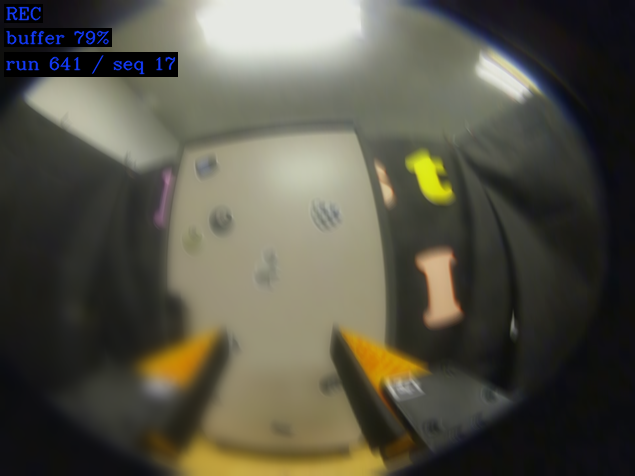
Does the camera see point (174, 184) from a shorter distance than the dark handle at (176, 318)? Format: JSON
{"result": false}
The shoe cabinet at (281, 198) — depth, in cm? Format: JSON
{"result_cm": 33.6}
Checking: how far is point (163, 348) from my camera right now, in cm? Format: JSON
{"result_cm": 62.3}
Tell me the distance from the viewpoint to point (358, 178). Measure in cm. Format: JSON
{"result_cm": 34.3}
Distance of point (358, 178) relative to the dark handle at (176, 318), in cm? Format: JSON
{"result_cm": 39.5}
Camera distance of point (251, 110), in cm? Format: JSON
{"result_cm": 164.5}
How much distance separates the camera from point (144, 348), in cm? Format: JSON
{"result_cm": 59.9}
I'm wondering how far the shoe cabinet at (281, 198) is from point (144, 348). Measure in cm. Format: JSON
{"result_cm": 97.1}
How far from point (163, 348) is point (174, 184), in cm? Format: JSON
{"result_cm": 79.8}
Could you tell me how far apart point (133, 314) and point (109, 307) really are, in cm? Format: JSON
{"result_cm": 17.4}
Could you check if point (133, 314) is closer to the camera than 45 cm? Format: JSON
{"result": false}
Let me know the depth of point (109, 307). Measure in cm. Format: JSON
{"result_cm": 62.0}
